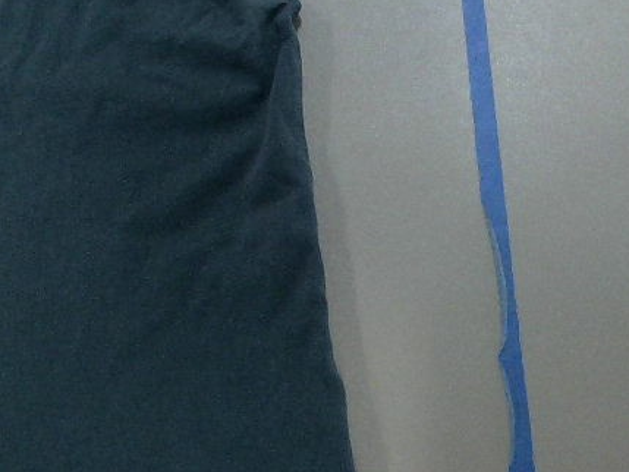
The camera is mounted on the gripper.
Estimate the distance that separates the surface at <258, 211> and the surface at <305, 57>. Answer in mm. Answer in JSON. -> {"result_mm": 80}
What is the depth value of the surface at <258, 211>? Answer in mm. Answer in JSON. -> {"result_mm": 292}
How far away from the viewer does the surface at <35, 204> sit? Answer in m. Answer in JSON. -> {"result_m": 0.316}
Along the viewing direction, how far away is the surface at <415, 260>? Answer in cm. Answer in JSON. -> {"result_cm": 28.0}
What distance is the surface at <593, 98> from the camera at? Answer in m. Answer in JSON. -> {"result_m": 0.286}
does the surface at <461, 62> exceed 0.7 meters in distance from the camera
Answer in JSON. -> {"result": false}
